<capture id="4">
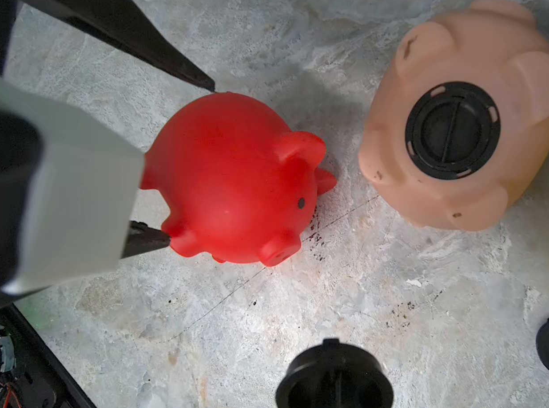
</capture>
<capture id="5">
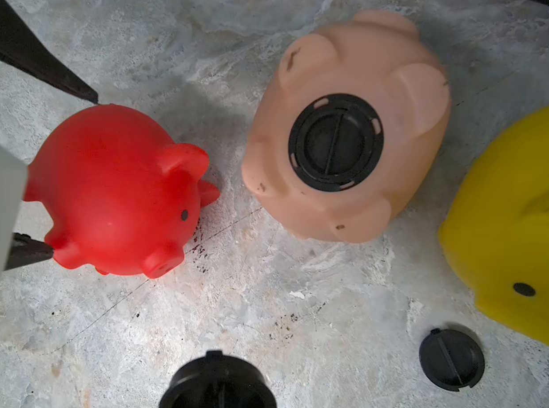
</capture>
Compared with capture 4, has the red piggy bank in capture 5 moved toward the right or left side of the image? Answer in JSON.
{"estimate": "left"}

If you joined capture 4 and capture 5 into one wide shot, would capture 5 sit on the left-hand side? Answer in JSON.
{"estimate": "no"}

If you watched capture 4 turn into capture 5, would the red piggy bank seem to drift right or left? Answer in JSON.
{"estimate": "left"}

